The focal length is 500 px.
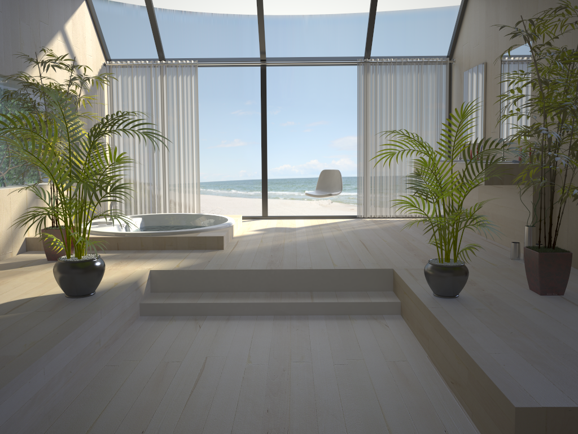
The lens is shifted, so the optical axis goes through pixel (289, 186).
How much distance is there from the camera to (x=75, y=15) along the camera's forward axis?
568cm

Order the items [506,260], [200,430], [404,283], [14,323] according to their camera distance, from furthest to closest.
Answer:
[506,260] → [404,283] → [14,323] → [200,430]

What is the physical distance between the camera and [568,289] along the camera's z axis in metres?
3.14

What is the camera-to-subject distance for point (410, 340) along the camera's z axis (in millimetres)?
3017

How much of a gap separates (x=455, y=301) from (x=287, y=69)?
14649mm

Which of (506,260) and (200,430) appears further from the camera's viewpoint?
(506,260)

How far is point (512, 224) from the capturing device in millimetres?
4495

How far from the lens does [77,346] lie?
8.19 ft

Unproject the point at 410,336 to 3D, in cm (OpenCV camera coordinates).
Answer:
(75, 92, 308)

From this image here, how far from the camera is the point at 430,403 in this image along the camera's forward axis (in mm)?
2253

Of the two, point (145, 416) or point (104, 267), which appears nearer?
point (145, 416)

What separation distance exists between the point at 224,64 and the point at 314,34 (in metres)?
10.9

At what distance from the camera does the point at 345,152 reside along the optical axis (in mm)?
16824

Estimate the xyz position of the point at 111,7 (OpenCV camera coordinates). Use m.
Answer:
(-5.33, -5.38, 15.01)

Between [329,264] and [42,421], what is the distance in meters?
2.30

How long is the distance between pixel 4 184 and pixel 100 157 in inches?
77.5

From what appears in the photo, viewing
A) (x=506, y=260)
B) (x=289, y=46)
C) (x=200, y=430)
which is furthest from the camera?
(x=289, y=46)

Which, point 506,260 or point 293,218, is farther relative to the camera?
point 293,218

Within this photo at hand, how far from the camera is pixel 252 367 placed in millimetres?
2654

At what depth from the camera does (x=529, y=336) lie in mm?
2342

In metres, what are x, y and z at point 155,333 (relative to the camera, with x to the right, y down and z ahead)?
(-0.85, 0.93, 3.17)

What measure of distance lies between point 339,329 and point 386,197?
3.60 m

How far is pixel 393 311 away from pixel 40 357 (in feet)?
7.40
